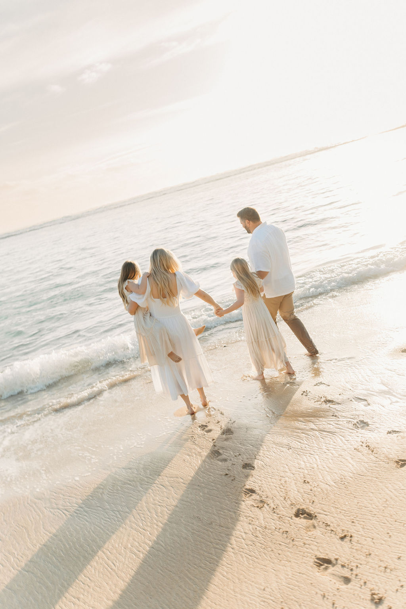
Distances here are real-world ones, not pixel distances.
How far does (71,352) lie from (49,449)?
3.37 metres

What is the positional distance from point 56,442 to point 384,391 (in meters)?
3.77

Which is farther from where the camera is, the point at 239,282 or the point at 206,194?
the point at 206,194

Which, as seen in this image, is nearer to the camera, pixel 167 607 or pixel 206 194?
pixel 167 607

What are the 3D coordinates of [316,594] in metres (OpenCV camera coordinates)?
(0.60, 1.55, 2.26)

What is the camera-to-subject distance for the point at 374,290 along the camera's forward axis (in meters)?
7.24

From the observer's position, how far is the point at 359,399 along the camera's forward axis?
13.0ft

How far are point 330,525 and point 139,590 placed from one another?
4.17ft

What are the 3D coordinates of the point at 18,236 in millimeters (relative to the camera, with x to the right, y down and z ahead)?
(-30491, -11192, 70375)

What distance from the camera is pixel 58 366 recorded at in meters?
7.79

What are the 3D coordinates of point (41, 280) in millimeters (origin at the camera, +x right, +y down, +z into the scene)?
(-7091, -1068, 18609)

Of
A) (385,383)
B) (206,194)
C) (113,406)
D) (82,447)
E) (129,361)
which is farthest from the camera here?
(206,194)

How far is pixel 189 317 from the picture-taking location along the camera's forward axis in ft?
29.3

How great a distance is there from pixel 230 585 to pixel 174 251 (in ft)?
50.5

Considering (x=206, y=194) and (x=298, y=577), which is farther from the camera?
(x=206, y=194)

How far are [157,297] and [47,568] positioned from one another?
8.12ft

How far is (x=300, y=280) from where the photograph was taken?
8844 mm

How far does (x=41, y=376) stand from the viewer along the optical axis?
7668 millimetres

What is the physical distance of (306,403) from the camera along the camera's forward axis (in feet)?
13.9

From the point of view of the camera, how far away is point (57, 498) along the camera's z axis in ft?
13.0

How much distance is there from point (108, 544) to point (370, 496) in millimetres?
1922

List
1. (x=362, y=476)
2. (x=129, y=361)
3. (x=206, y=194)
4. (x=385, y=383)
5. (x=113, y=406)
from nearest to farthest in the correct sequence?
1. (x=362, y=476)
2. (x=385, y=383)
3. (x=113, y=406)
4. (x=129, y=361)
5. (x=206, y=194)

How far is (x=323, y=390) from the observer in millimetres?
4371
